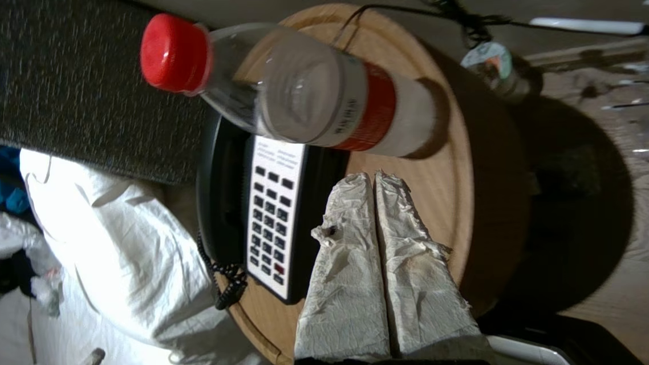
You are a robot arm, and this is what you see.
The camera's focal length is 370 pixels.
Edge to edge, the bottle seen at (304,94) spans 60 millimetres.
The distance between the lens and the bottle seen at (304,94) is 199 millimetres.
